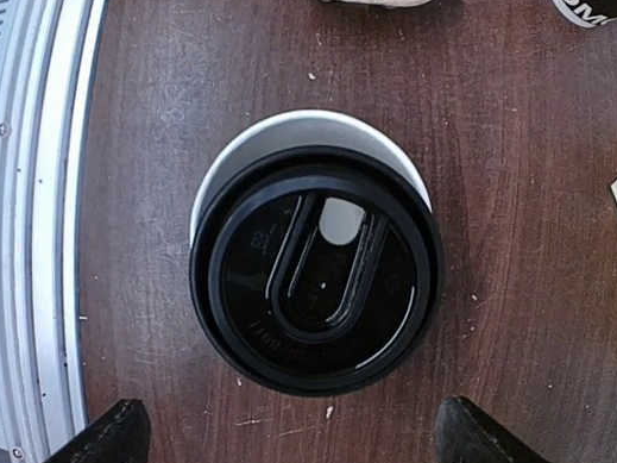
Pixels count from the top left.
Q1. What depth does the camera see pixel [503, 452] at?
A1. Around 6.7 centimetres.

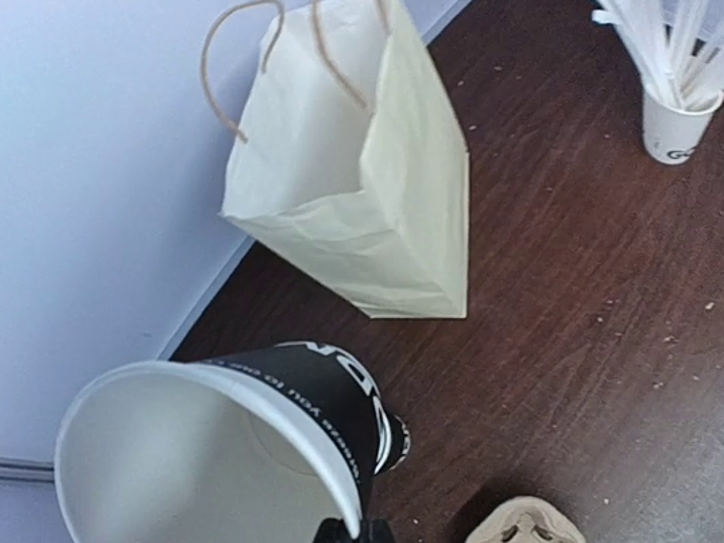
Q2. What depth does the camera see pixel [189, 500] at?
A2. Around 13.5 centimetres.

